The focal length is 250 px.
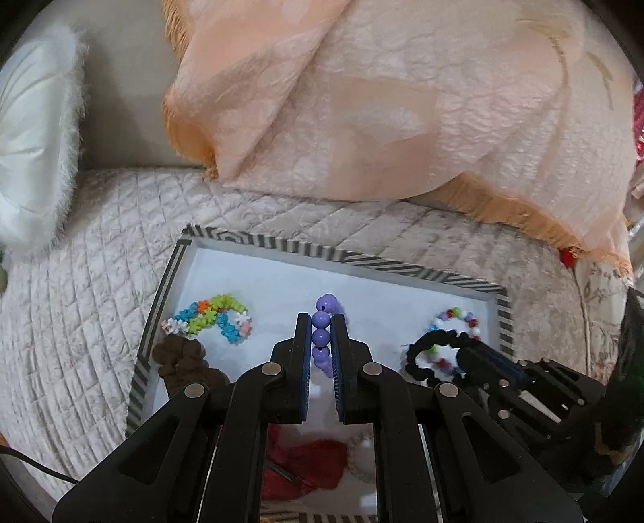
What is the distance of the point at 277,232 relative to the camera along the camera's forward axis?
253 mm

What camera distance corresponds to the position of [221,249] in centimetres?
22.7

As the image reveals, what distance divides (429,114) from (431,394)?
0.703 ft

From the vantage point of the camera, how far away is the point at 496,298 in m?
0.218

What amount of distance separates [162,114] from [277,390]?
245mm

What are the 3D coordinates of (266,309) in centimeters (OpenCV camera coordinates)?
(-4.5, 3.9, 21.1)

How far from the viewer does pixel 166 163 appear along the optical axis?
304mm

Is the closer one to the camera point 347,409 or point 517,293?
point 347,409

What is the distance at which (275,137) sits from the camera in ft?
0.767

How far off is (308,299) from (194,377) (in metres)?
0.119

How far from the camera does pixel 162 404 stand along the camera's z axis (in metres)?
0.160

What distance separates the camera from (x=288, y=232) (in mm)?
254

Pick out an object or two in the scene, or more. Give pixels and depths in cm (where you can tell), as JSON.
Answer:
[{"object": "purple bead bracelet", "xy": [322, 334]}, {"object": "brown scrunchie", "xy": [181, 358], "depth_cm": 16.5}, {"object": "rainbow loom bracelet", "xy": [213, 322]}, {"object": "quilted sofa", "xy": [80, 322]}, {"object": "peach throw", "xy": [382, 100], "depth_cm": 18.2}]

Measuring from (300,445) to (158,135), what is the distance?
399 millimetres

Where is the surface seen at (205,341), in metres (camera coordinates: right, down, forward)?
(-0.097, 0.067, 0.191)

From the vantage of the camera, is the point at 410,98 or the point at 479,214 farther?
the point at 479,214

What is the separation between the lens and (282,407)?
6.4 cm

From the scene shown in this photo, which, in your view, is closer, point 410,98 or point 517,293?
point 410,98
